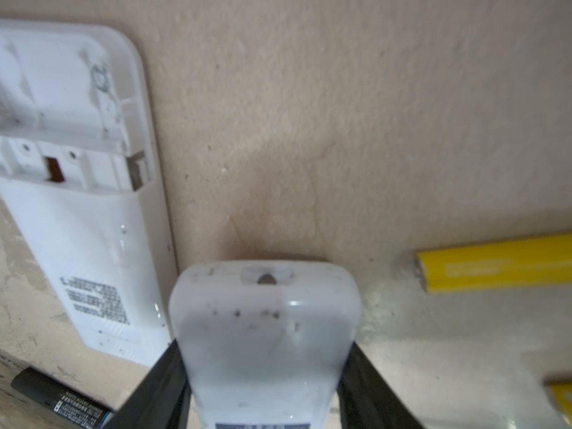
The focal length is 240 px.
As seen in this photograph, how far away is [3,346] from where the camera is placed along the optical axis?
18.1 centimetres

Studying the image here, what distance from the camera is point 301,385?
0.263 ft

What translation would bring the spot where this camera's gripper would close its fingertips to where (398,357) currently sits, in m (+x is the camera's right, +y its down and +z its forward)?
(0.053, 0.003, 0.003)

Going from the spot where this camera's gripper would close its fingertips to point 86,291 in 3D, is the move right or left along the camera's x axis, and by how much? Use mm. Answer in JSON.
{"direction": "left", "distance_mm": 65}

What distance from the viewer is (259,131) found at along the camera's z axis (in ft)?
0.207

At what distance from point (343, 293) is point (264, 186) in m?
0.036

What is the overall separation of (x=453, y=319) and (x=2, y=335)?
29.8 centimetres

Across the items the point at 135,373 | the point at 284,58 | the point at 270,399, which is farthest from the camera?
the point at 135,373

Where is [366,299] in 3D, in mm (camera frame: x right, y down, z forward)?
(27, 27, 86)

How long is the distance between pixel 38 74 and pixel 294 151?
75 millimetres

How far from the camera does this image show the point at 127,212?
6.5cm

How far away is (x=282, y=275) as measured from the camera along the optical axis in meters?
0.069

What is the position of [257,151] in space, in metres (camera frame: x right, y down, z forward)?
(-0.008, -0.016, 0.066)

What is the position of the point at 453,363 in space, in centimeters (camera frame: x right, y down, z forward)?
(5.9, 5.0, 9.5)

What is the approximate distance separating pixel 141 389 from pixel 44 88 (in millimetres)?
85

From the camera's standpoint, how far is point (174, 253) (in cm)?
9.1

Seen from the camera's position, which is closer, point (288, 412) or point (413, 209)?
point (413, 209)

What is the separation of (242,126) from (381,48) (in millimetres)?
35

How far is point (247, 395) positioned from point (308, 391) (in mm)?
20

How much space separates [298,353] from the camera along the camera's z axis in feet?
0.235

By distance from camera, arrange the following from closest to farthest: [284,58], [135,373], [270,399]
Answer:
[284,58]
[270,399]
[135,373]

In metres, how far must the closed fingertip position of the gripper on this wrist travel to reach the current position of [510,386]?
0.089

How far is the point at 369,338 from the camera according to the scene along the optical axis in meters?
0.096

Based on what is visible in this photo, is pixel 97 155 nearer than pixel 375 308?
Yes

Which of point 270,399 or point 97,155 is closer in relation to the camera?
point 97,155

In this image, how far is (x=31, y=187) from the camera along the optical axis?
0.064 m

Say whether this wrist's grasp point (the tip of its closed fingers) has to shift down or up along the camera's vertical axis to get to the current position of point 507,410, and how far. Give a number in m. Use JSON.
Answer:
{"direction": "down", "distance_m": 0.020}
